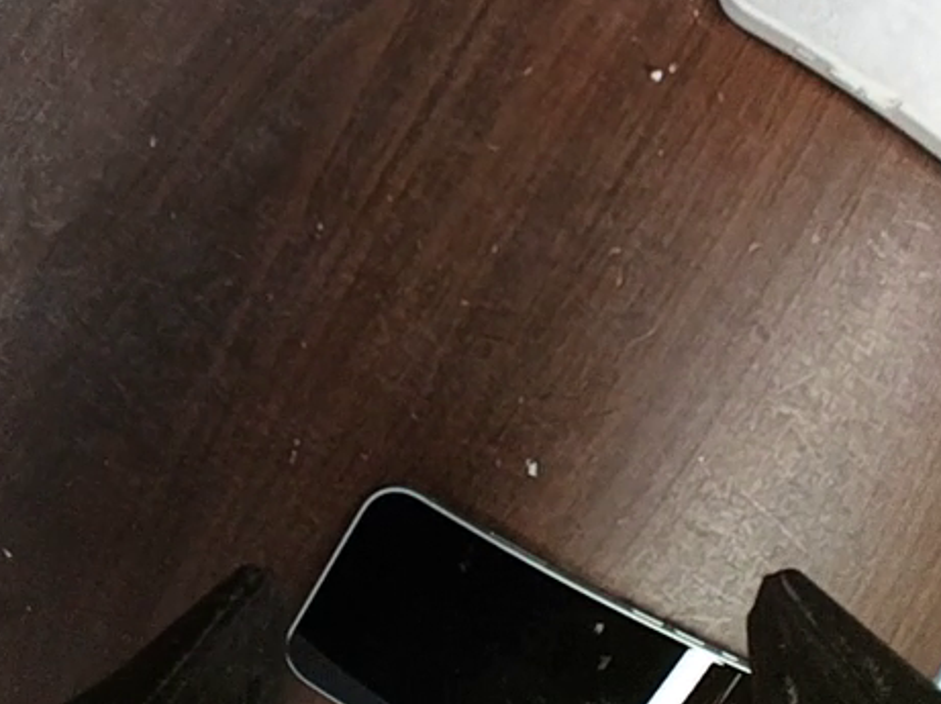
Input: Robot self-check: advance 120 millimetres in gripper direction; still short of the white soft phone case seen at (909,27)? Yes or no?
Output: Yes.
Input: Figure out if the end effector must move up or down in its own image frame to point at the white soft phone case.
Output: Up.
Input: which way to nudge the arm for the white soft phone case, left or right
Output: Right.
